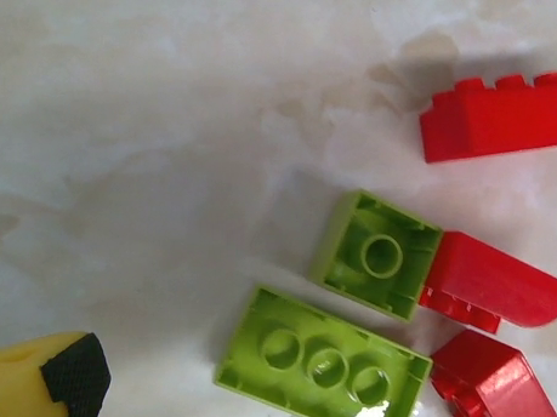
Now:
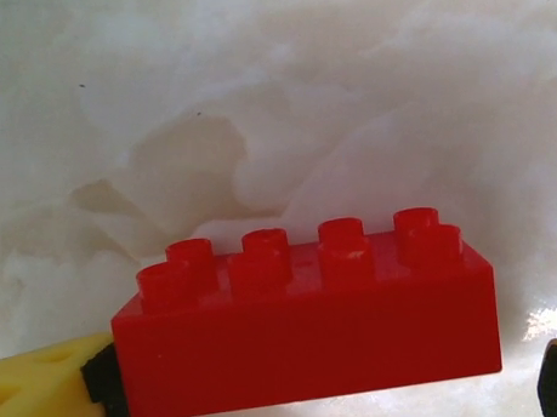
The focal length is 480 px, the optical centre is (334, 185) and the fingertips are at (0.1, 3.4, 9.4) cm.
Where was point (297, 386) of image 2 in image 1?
[530, 139]
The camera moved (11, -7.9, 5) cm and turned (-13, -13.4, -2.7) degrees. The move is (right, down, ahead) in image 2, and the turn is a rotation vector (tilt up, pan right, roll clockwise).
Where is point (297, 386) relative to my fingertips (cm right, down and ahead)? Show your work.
Match in image 1: (530, 139)
Lens distortion: small
Without the rotation = (530, 139) rotated by (13, 13.4, 2.7) degrees = (699, 23)
Disparity in x = 699 − 297 = 402 px
Pixels from centre = 699 − 334 = 365 px
Depth = (focal length × move right − pixels from centre × move ahead) ÷ disparity = (480 × 11 − 365 × 5) ÷ 402 = (5280 − 1825) ÷ 402 = 3455 ÷ 402 = 8.6 cm
Right of the camera = (x − centre x) × depth ÷ focal length = (297 − 334) × 8.6 ÷ 480 = -0.7 cm
Down from the camera = (y − centre y) × depth ÷ focal length = (386 − 185) × 8.6 ÷ 480 = 3.6 cm
From the fingertips = (right, down, depth) − fingertips = (-0.7, 3.6, 8.6) − (0.1, 3.4, 9.4) = (-0.8, 0.2, -0.8) cm
Between the fingers? yes
